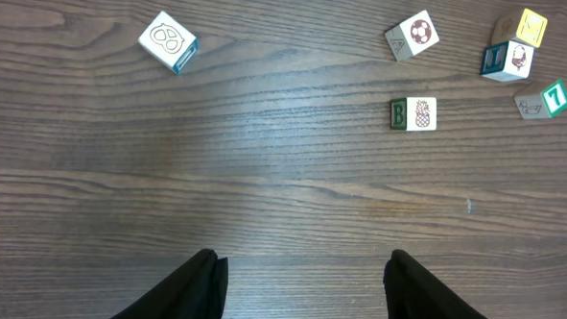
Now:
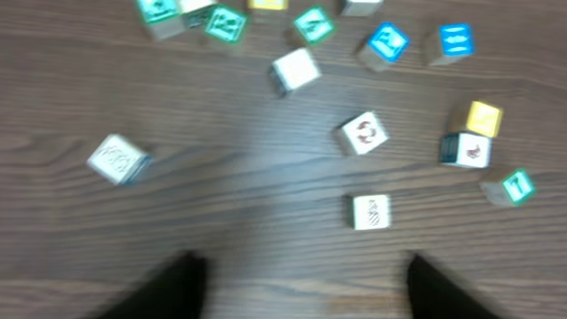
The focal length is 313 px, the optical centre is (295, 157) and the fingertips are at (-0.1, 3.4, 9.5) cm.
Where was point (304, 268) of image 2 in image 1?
[349, 172]
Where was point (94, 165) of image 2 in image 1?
[145, 45]
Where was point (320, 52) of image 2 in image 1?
out of view
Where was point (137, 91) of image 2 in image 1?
out of view
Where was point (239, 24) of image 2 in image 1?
out of view
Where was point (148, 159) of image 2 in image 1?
[196, 48]
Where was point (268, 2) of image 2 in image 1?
out of view
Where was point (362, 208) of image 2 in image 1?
[413, 109]
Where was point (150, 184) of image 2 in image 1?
[195, 76]
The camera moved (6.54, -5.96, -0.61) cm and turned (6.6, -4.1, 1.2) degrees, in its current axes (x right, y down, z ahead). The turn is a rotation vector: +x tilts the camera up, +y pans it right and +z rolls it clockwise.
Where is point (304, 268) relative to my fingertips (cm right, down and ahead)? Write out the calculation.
In image 1: (349, 172)
Lens distortion: small
With the camera's turn undone = (349, 172) rotated by (-6.6, 4.1, -1.2) degrees = (374, 208)
Disparity in x = 374 - 304 = 70 px
Pixels from centre = 374 - 295 = 79 px
Depth = (focal length · move right - pixels from centre · move ahead) / disparity = (313 · 6.54 - 79 · (-0.61)) / 70 = (2047.02 - (-48.19)) / 70 = 2095.21 / 70 = 29.9 cm
Right of the camera = (x - centre x) · depth / focal length = (304 - 295) · 29.9 / 313 = 0.9 cm
Down from the camera = (y - centre y) · depth / focal length = (268 - 157) · 29.9 / 313 = 10.6 cm
Offset = (right, down, depth) - fingertips = (0.9, 10.6, 29.9) - (-0.1, 3.4, 9.5) = (1.0, 7.2, 20.4) cm
Would the fingertips close on that exact spot? no
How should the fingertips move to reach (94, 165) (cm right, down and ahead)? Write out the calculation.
In image 1: (145, 45)
Lens distortion: small
With the camera's turn undone = (145, 45) rotated by (-6.6, 4.1, -1.2) degrees = (174, 90)
Disparity in x = 174 - 94 = 80 px
Pixels from centre = 174 - 295 = -121 px
Depth = (focal length · move right - pixels from centre · move ahead) / disparity = (313 · 6.54 - (-121) · (-0.61)) / 80 = (2047.02 - 73.81) / 80 = 1973.21 / 80 = 24.7 cm
Right of the camera ≈ -16.0 cm
Down from the camera ≈ 0.7 cm
Offset = (right, down, depth) - fingertips = (-16.0, 0.7, 24.7) - (-0.1, 3.4, 9.5) = (-15.9, -2.7, 15.2) cm
Would the fingertips close on that exact spot? no
